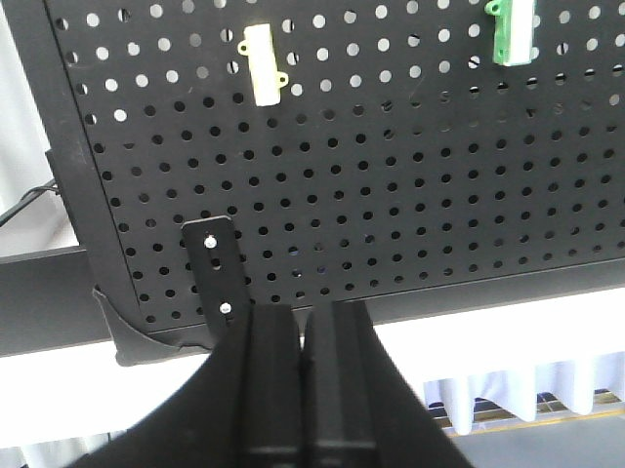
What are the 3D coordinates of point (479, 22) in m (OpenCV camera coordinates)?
(0.090, -0.097, 0.249)

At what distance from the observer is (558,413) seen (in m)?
1.242

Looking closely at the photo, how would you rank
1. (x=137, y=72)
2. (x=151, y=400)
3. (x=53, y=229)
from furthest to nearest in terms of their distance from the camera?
(x=53, y=229) → (x=151, y=400) → (x=137, y=72)

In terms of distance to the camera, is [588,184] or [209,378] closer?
[209,378]

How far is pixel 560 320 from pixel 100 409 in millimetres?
294

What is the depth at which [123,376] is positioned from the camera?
0.309 meters

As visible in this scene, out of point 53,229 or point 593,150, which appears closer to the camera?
point 593,150

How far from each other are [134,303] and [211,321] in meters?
0.048

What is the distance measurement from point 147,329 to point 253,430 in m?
0.252

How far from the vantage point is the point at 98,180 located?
266 millimetres

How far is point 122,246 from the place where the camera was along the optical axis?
0.282 meters

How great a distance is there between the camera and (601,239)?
0.302m

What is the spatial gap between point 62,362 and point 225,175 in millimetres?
182

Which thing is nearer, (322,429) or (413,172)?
(322,429)

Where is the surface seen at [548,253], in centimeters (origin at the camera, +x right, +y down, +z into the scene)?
(15.4, 2.6, 30.4)

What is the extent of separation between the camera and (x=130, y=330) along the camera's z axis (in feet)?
0.992

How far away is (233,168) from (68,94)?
9.2 cm

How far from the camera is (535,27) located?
25.2 cm

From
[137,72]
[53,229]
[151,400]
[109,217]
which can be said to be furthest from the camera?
[53,229]

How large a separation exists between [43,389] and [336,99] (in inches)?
10.17

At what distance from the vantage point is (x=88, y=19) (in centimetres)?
24.0

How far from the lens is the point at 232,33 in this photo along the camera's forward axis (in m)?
0.244

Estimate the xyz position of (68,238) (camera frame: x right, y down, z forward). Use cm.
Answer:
(-21.7, 2.5, 44.8)
